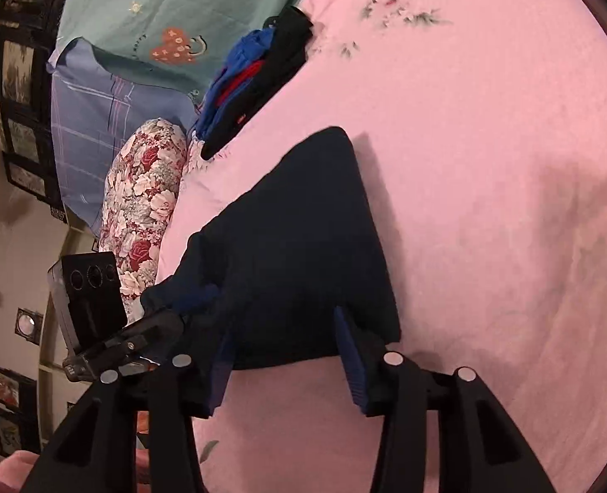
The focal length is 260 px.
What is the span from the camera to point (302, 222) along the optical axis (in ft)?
0.524

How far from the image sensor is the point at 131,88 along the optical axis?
1.779 feet

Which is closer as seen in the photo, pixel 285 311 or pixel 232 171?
pixel 285 311

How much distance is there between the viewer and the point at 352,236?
0.448 feet

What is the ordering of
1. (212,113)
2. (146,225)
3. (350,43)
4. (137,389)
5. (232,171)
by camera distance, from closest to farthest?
(137,389) → (350,43) → (232,171) → (212,113) → (146,225)

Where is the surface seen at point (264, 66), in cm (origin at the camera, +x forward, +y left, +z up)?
(32.9, 5.7, 28.5)

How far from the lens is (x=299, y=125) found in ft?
0.866

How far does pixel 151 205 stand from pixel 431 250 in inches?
26.05

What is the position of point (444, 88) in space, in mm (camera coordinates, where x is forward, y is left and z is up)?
(135, -102, 111)

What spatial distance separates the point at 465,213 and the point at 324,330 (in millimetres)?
96

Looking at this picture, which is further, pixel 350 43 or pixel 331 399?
pixel 350 43

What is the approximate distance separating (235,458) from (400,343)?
153 mm

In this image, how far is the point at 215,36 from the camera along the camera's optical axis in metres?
0.459

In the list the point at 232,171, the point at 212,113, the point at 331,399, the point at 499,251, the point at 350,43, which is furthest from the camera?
the point at 212,113

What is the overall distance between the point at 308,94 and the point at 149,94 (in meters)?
0.622

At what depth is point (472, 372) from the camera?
0.066 m

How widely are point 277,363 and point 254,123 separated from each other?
34.9cm

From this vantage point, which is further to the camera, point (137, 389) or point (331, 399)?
point (331, 399)

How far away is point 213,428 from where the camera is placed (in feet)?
0.570

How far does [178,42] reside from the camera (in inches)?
17.79

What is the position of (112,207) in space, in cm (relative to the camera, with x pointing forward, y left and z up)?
(72.7, 68.5, 14.0)

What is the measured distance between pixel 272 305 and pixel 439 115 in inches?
6.55

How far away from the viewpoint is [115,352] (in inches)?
4.74
